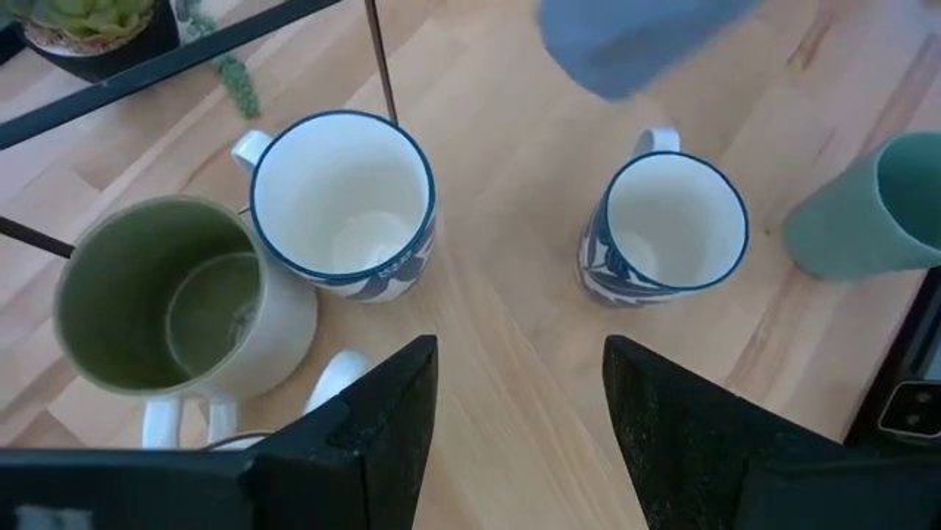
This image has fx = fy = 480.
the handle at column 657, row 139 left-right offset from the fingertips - 11 cm to the right
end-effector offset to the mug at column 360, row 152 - 7 cm to the left, 3 cm up and 16 cm forward
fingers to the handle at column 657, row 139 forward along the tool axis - 21 cm
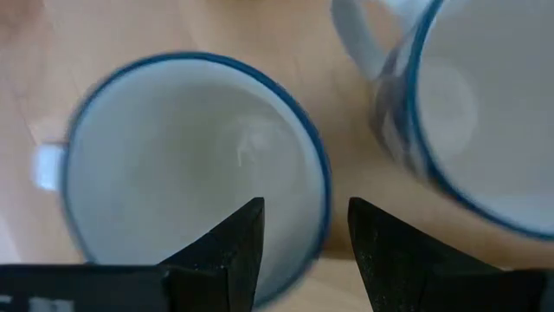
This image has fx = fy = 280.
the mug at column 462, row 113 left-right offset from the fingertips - 11 cm to the right
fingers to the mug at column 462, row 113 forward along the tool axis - 8 cm
